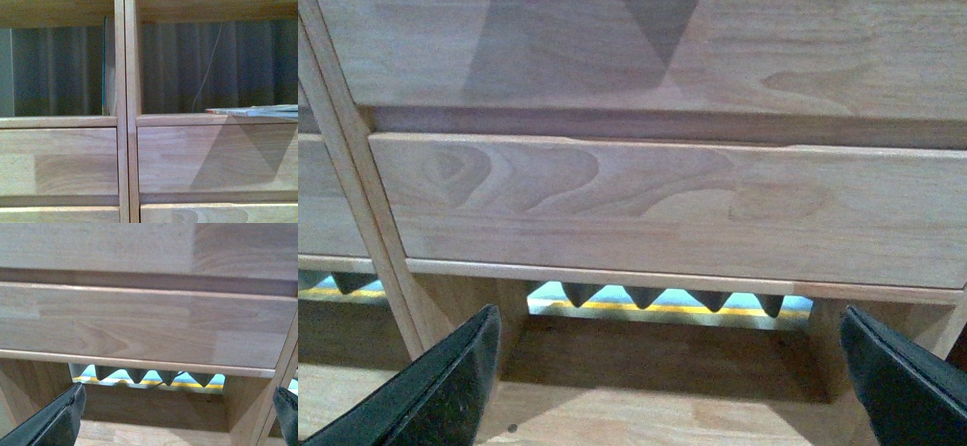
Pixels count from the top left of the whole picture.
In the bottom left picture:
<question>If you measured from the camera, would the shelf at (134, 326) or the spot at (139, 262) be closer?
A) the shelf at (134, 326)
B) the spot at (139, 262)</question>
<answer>B)</answer>
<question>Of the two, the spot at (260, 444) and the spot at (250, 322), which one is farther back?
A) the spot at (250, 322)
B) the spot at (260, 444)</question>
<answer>B)</answer>
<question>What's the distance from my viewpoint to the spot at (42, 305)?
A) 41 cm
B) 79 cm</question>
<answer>A)</answer>
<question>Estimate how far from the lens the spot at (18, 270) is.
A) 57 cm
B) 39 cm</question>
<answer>B)</answer>
